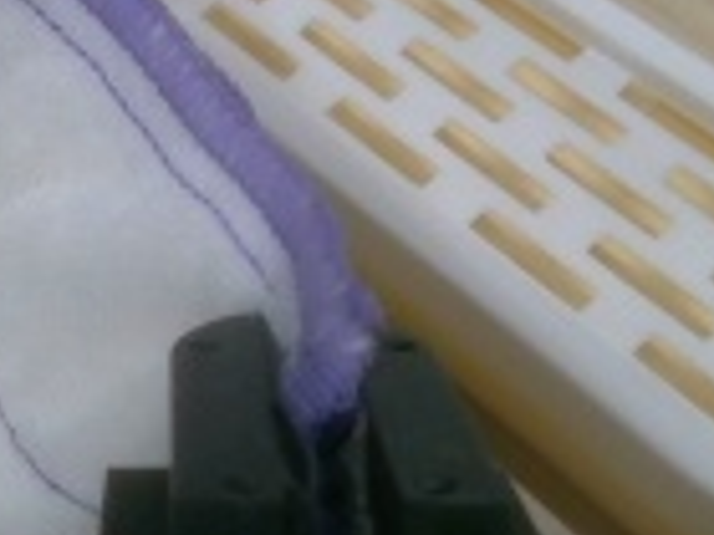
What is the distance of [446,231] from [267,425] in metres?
0.086

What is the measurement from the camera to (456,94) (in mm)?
191

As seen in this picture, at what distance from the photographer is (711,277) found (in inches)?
6.87

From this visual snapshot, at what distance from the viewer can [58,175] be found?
0.115 m

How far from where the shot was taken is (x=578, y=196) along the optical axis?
0.181m

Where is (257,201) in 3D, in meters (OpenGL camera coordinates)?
(-0.010, 0.006, -0.109)

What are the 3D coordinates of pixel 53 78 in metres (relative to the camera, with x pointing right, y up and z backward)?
(-0.032, 0.020, -0.116)

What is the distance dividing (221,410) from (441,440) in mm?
17

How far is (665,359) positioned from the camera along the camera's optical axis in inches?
6.53

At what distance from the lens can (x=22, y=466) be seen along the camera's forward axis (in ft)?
0.369

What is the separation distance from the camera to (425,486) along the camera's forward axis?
0.076 metres

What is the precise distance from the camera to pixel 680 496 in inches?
5.89

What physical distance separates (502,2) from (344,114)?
0.121ft

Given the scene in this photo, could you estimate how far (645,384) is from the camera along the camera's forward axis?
153 millimetres

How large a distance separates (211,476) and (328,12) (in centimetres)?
13.8

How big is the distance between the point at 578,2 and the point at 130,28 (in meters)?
0.104

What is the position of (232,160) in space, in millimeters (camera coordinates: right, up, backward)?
(-13, 11, -112)
